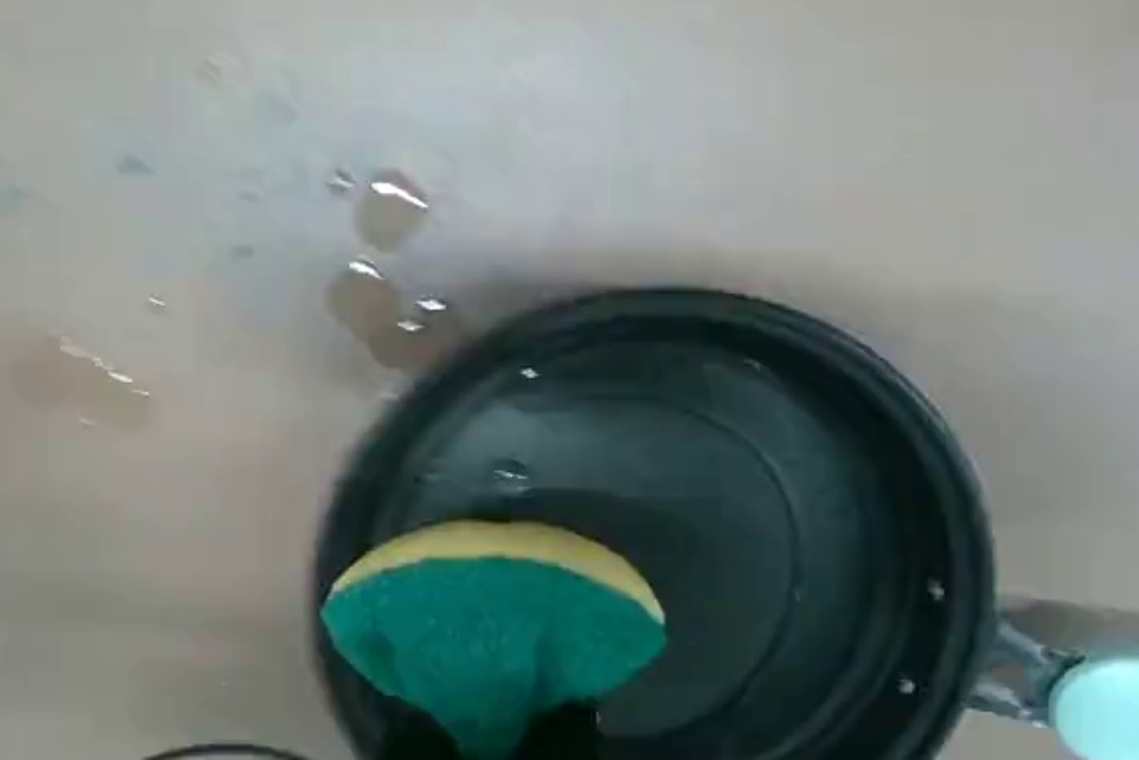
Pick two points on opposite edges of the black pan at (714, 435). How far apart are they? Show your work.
Physical size ~ 15.1 cm
Edges: (419, 386), (972, 676)
Apparent size = sqrt((972 - 419)**2 + (676 - 386)**2) = 624 px
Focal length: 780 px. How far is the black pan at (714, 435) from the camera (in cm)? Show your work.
Depth = focal length * physical size / apparent size = 780 * 15.1 / 624 = 18.9 cm
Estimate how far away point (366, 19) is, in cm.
17.2
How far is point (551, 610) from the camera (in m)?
0.130
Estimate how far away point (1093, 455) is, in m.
0.196
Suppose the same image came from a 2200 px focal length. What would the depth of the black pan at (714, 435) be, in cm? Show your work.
Depth = focal length * physical size / apparent size = 2200 * 15.1 / 624 = 53.2 cm
